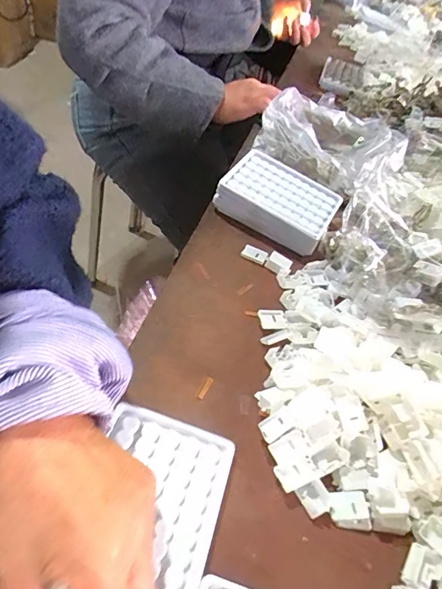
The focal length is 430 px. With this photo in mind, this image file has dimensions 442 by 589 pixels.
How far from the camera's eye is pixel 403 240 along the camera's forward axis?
0.424 m

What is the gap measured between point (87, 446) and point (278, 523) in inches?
5.95

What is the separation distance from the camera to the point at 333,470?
329 millimetres

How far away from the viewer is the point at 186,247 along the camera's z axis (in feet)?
1.536

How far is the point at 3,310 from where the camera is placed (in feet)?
0.869

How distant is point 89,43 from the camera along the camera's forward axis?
0.596m

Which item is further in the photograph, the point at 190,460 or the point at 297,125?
the point at 297,125

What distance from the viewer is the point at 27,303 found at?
0.276 m

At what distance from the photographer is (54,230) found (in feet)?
1.161

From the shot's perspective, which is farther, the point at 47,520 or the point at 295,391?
the point at 295,391

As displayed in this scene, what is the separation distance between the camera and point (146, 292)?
880 mm

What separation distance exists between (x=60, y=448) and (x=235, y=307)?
230mm

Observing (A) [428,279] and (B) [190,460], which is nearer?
(B) [190,460]

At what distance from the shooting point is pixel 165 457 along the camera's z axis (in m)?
0.312

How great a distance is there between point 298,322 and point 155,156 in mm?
510

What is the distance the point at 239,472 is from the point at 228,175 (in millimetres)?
332

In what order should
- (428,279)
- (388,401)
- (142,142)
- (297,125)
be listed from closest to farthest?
(388,401) < (428,279) < (297,125) < (142,142)

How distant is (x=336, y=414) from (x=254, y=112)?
1.689ft

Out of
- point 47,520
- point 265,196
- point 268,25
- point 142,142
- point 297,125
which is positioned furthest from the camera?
point 268,25

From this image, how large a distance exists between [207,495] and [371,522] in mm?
125

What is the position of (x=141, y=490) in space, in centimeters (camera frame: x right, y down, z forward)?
(-4.6, 11.2, 24.4)

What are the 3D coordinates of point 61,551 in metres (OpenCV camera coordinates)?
(-0.076, 0.123, 0.203)

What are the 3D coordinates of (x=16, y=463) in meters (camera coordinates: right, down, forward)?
(-0.107, 0.088, 0.222)
